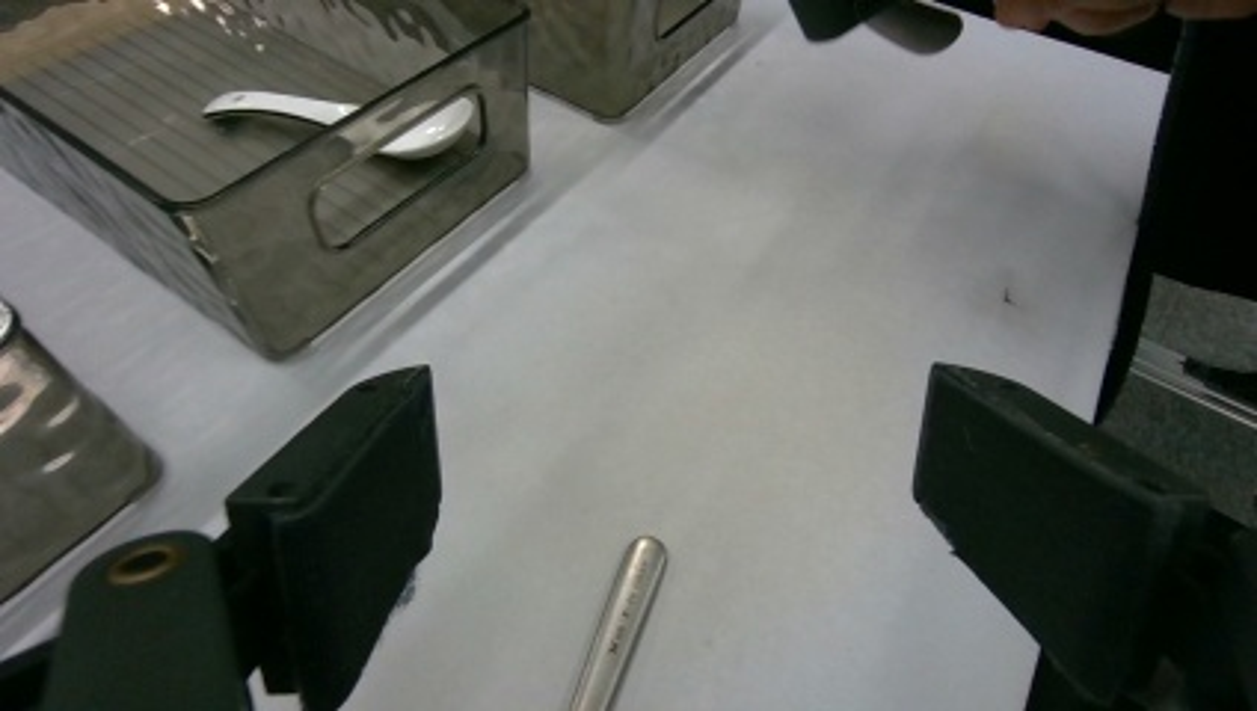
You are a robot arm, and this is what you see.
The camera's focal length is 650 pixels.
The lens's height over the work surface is 20.7 cm.
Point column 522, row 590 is 0.0 cm above the work surface.
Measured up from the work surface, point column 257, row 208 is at 6.7 cm.
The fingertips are 11.1 cm off the work surface.
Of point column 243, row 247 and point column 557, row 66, point column 243, row 247 is higher.
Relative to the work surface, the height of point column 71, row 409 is 4.8 cm.
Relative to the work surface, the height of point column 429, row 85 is 7.3 cm.
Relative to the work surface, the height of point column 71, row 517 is 1.5 cm.
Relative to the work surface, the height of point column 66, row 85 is 0.0 cm.
